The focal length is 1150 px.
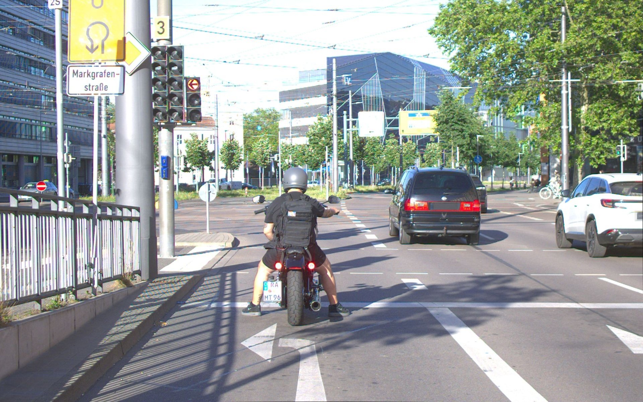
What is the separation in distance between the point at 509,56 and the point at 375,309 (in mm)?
60549

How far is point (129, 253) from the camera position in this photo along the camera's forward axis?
13.5 m

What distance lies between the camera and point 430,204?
24272 mm

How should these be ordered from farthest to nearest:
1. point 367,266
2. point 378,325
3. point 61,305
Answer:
point 367,266, point 378,325, point 61,305

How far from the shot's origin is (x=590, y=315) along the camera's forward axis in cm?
1274

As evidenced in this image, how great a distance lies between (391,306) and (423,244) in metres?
11.5

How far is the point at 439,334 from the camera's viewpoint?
36.3 feet

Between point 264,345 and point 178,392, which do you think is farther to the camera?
point 264,345

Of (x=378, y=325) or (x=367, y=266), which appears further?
(x=367, y=266)

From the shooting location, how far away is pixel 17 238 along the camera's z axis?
8.45 meters

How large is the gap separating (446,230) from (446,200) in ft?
2.23

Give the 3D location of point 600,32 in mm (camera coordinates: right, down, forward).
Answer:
(16213, -9405, 66199)

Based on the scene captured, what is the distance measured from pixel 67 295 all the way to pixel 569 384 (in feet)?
14.5

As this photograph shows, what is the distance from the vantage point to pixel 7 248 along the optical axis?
8.21 meters

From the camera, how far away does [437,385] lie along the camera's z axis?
8.38 m

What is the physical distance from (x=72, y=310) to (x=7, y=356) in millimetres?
2102

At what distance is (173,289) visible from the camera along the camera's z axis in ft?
45.7

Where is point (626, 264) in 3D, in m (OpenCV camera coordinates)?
(5.26, 1.15, 19.63)

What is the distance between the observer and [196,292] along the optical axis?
1461 cm

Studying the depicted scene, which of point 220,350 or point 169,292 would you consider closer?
point 220,350

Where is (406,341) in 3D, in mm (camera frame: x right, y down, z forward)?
(809, 1332, 10642)

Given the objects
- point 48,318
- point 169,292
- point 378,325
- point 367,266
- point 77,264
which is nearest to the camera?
point 48,318

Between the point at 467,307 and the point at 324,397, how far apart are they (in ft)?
18.6
